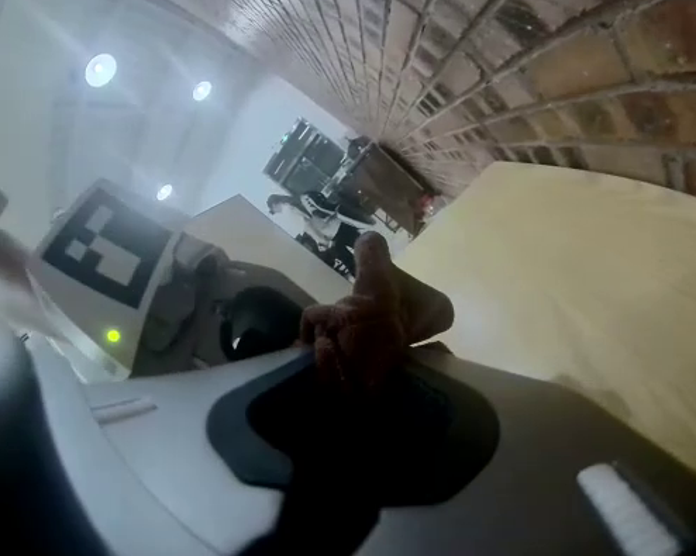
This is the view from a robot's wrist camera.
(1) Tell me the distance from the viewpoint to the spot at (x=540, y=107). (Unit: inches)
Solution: It's 5.8 inches away.
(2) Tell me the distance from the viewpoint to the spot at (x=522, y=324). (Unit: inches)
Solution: It's 6.9 inches away.
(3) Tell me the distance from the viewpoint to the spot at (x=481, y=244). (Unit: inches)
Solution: It's 11.6 inches away.
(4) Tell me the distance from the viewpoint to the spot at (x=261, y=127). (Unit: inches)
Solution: It's 168.2 inches away.
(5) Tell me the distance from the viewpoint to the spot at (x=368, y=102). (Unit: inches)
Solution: It's 30.8 inches away.
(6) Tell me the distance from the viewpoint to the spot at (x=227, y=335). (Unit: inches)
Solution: It's 5.2 inches away.
